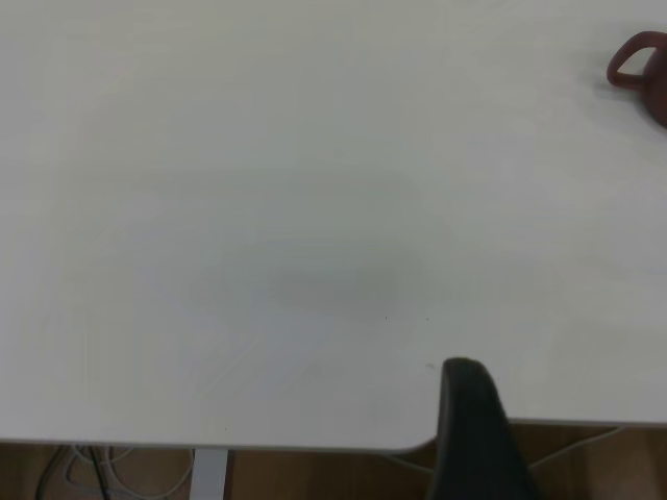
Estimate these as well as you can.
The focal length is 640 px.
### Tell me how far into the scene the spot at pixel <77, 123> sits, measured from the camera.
The camera is 56.7 cm from the spot at pixel <77, 123>.

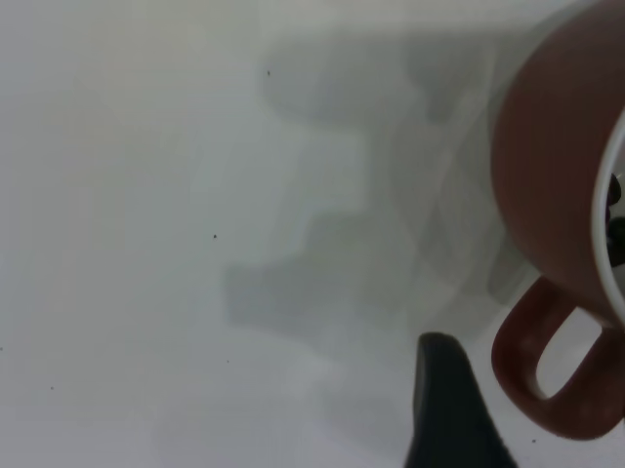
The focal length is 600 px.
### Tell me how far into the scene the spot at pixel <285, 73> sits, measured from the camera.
The camera is 21.4 cm from the spot at pixel <285, 73>.

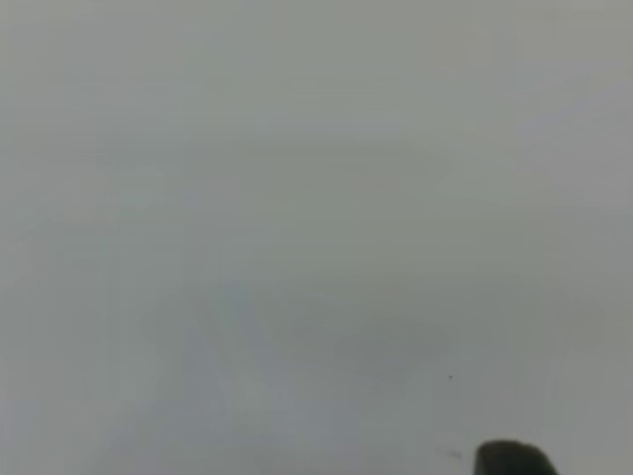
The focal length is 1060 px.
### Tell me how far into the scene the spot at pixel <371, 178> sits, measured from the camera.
The camera is 53.8 cm from the spot at pixel <371, 178>.

